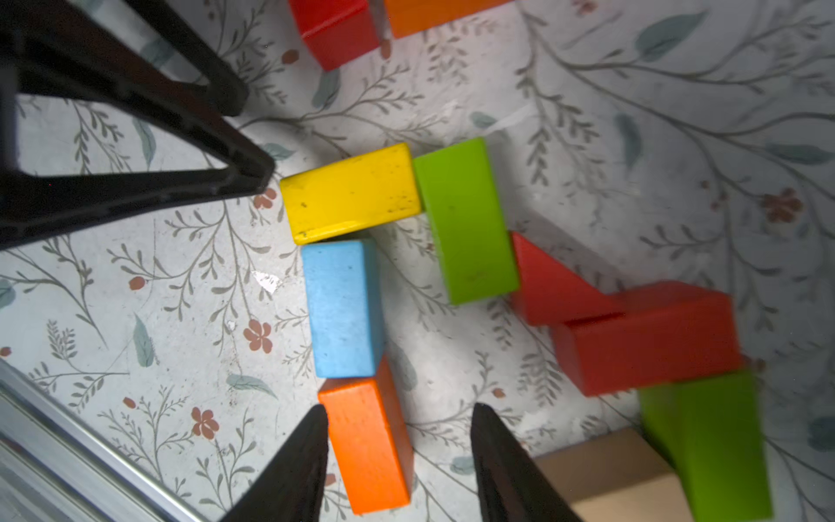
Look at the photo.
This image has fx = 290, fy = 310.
**On which side, left or right, of the fingers is the orange block near (366, 426)?**
Left, that's it.

**Aligning with the green block near (474, 249). Lateral correction? Vertical correction?**
The offset is 2.8 cm to the right and 3.6 cm up.

**How much do I need to move up or down, in my own frame, to center the gripper on the yellow block near (361, 192)?**
5.5 cm up relative to the gripper axis.

**What is the fingertip distance to the blue block near (340, 263)?**
Around 6.4 cm to the blue block near (340, 263).

**The gripper must shift which way to line up with the yellow block near (361, 192), left or right?**
Left, no doubt.

**Find the depth of the green block near (474, 249).**
Roughly 12.1 cm from the viewpoint.

**Tell me how much farther the gripper must advance to line up with the orange block near (366, 426).**
Estimated 2.4 cm.

